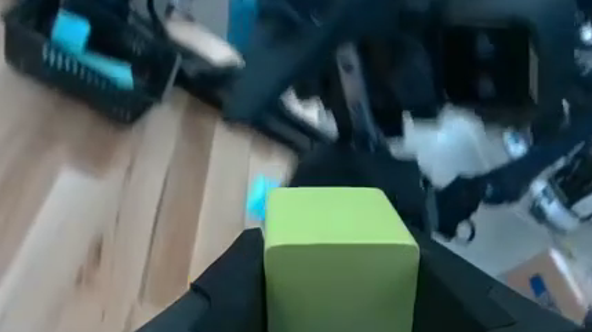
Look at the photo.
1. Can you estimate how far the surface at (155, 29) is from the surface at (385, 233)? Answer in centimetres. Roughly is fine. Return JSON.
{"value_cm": 50}
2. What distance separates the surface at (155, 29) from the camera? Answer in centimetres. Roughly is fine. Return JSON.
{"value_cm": 52}
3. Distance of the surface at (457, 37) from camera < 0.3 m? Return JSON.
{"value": true}
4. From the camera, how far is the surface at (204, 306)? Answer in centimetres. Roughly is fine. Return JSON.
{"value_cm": 7}
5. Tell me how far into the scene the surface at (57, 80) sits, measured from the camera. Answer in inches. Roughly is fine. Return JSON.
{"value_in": 16}
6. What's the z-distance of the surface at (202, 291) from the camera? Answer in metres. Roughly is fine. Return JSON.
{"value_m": 0.07}
